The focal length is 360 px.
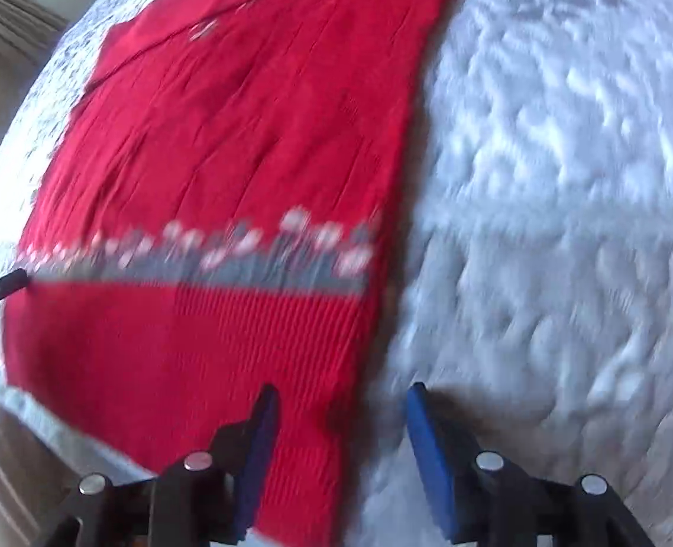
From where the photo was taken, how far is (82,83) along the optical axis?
15.27 inches

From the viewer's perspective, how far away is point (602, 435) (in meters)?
0.090

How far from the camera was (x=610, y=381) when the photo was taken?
94 mm

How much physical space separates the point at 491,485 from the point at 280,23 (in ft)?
0.962

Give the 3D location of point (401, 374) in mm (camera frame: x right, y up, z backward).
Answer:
(23, -36, -124)

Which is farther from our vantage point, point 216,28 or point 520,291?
point 216,28

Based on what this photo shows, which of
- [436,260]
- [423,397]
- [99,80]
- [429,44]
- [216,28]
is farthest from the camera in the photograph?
[99,80]

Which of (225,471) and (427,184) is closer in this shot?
(225,471)

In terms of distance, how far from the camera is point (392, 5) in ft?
0.611

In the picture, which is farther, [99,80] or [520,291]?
[99,80]

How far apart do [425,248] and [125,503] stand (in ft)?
0.411

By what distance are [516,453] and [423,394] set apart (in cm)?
4.1

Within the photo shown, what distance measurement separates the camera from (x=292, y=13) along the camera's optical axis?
0.223 m

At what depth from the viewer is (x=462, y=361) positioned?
0.384 ft

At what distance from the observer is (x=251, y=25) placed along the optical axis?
0.780 feet

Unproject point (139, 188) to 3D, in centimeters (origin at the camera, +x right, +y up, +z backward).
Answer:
(-13.0, 5.9, -21.1)

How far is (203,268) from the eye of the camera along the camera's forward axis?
16.8 centimetres

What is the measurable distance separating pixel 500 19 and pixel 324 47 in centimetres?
10.6

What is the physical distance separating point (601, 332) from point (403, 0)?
220 mm

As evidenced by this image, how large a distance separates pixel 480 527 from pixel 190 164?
0.218 m

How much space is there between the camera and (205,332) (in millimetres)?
157

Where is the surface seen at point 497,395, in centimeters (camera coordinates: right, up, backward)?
(5.5, -4.1, -11.0)

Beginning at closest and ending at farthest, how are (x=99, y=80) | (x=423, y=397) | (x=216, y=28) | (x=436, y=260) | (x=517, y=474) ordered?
(x=517, y=474)
(x=423, y=397)
(x=436, y=260)
(x=216, y=28)
(x=99, y=80)
